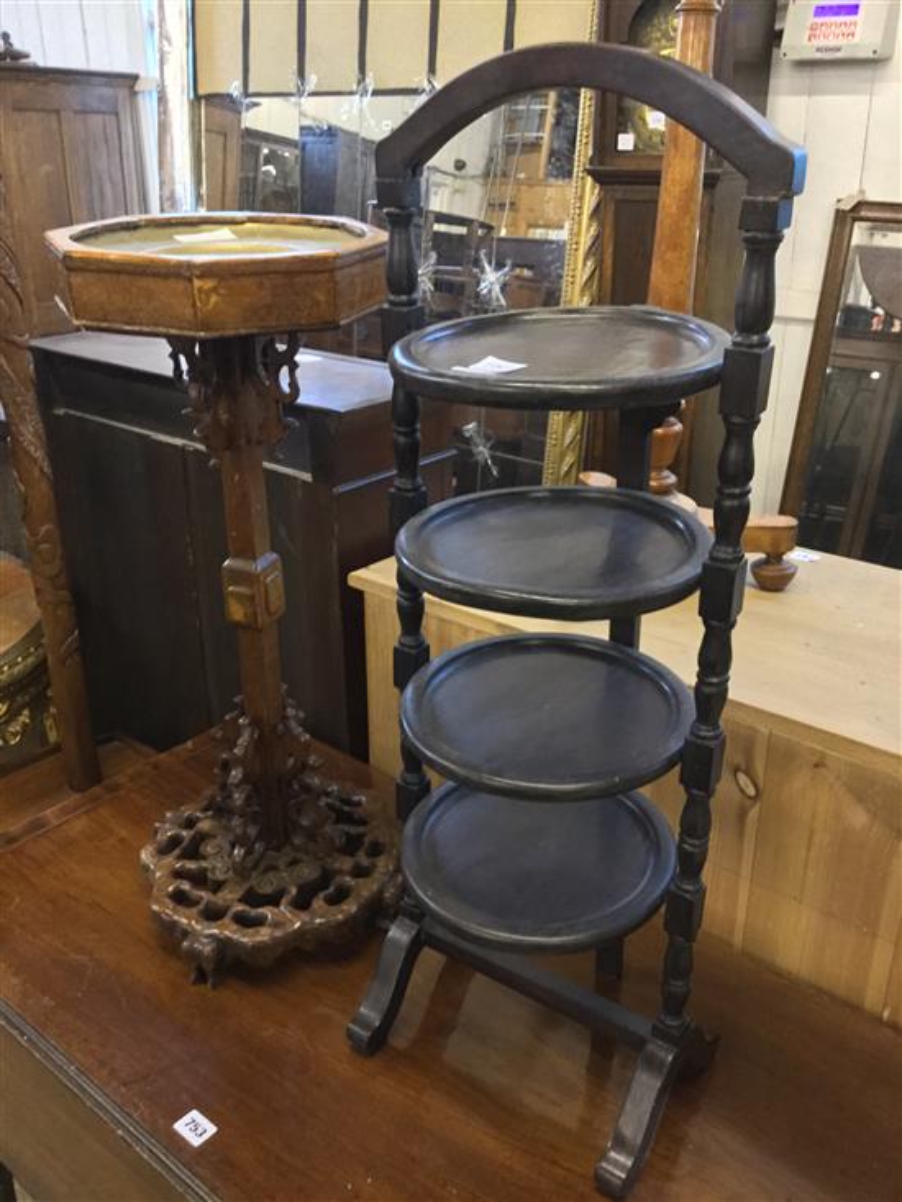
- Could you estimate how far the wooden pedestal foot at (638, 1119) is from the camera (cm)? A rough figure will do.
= 134
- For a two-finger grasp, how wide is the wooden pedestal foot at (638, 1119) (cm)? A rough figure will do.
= 3
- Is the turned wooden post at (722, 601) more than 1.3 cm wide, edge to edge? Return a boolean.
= True
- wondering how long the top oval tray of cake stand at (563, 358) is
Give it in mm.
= 259
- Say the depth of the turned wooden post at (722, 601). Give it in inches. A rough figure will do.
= 47
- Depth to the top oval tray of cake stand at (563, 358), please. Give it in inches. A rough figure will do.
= 49
